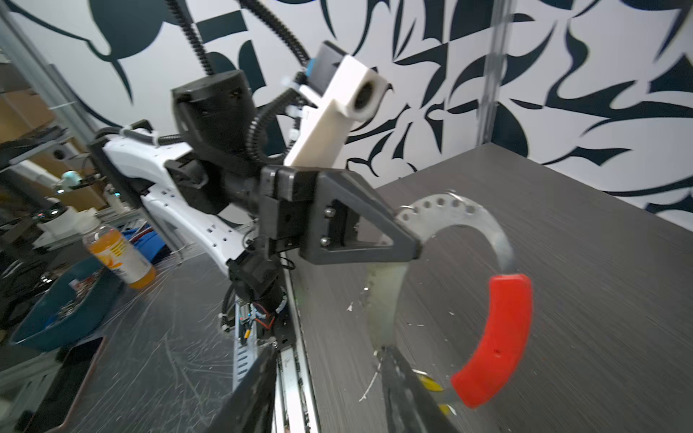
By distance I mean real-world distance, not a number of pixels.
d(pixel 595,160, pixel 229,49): 858 mm
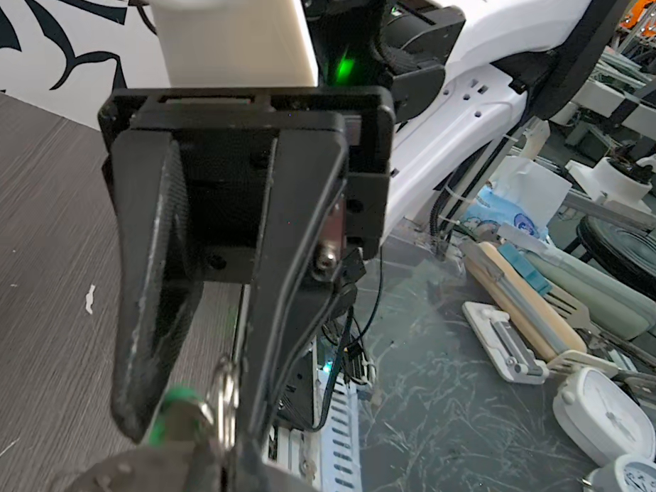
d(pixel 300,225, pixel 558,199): 819 mm
